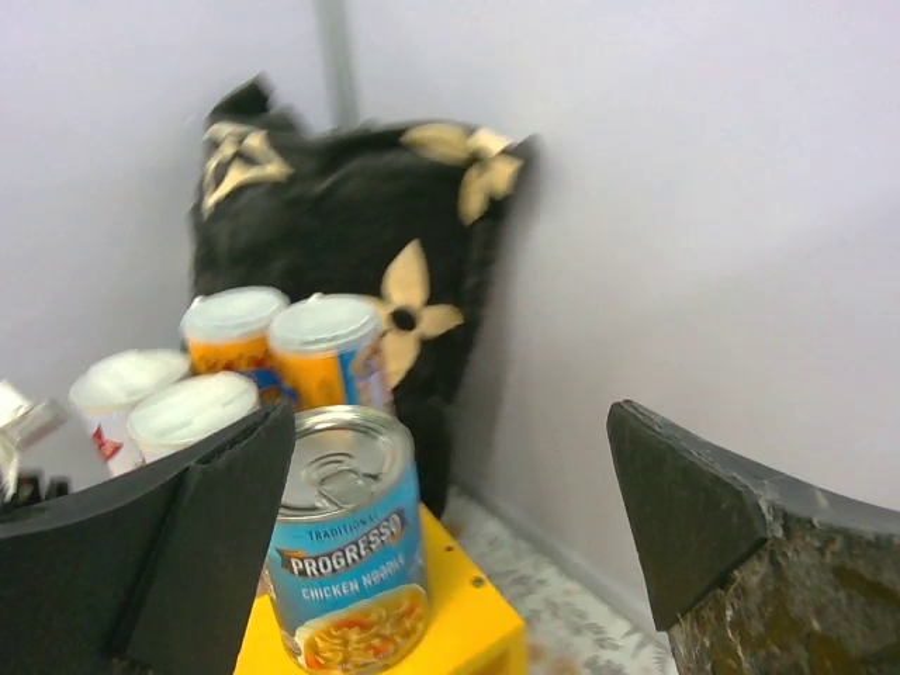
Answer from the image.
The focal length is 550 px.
If the arm on the image's right takes whichever of the two is further right, which does it take, the blue can at pixel (345,558) or the white-lidded can at pixel (198,407)? -> The blue can
Were the photo reflected across its vertical midline, where would the lid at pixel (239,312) end up, left or right? -> Right
In a frame centered on the white-lidded can at pixel (198,407) with image x pointing right, is the x coordinate of the blue can at pixel (345,558) negative or positive? -> Positive
Is there more horizontal room between the lid and the left edge of the photo than between it and the right edge? -> No
